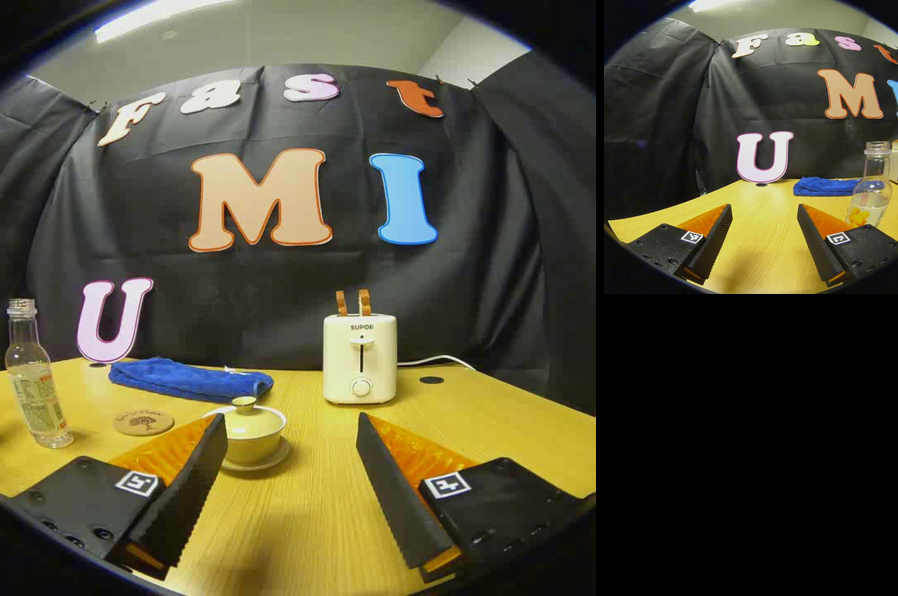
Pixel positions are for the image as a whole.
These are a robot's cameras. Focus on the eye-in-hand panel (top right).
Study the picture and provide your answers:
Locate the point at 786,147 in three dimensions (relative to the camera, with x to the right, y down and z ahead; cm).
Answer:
(18.6, 0.1, 67.3)

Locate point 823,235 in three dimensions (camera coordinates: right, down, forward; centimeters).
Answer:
(5.1, 7.6, 6.5)

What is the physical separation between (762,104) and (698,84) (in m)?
0.480

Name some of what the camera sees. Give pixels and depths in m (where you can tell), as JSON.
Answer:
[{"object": "table", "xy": [758, 245], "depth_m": 0.173}, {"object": "water bottle", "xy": [872, 186]}]

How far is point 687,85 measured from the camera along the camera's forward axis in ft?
2.230

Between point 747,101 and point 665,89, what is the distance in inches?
20.08

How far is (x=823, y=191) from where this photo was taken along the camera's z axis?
39.0 cm

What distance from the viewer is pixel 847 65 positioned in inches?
18.29

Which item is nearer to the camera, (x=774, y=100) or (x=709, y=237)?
(x=709, y=237)

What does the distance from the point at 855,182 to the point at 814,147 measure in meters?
0.308

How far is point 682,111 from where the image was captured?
2.259 feet

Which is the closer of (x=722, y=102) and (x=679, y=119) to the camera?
(x=679, y=119)

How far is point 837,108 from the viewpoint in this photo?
51.8 centimetres

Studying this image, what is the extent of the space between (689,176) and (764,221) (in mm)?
637

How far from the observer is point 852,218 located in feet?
0.344

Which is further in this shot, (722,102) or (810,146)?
(722,102)

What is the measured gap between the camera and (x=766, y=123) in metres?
0.738

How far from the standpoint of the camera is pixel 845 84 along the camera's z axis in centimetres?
47.9
